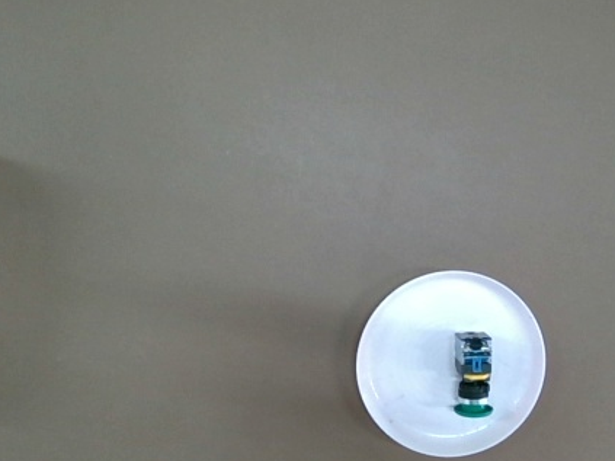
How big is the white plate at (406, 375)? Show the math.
Actual size ≈ 18.3 cm
Edge pixels: (356, 363), (544, 363)
Size in pixels = 544 - 356 = 188 px
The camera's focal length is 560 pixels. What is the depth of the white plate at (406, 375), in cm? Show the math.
Depth = focal length × actual size / size in pixels = 560 × 18.3 / 188 = 54.5 cm
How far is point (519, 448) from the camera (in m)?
0.575
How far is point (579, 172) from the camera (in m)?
0.545
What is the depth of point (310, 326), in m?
0.549
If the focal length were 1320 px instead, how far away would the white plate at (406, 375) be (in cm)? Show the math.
Depth = focal length × actual size / size in pixels = 1320 × 18.3 / 188 = 128.5 cm
